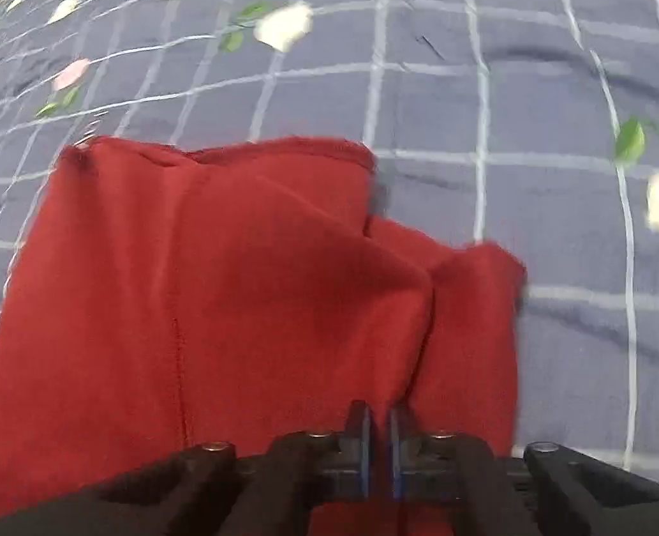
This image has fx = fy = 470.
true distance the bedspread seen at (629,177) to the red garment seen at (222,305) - 19.6 cm
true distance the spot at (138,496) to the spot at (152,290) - 13.3 cm
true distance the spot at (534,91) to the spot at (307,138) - 12.7 cm
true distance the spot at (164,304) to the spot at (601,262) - 19.0 cm
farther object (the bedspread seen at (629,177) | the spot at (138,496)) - the bedspread seen at (629,177)
